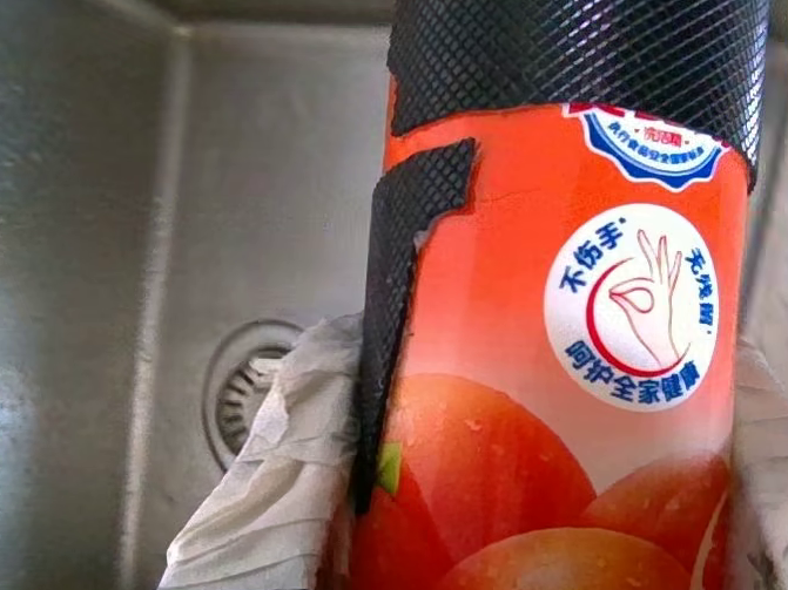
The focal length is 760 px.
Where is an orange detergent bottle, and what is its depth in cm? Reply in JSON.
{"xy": [537, 536], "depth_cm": 9.6}
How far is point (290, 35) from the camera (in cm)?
44.7
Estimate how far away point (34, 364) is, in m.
0.441
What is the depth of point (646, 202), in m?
0.099
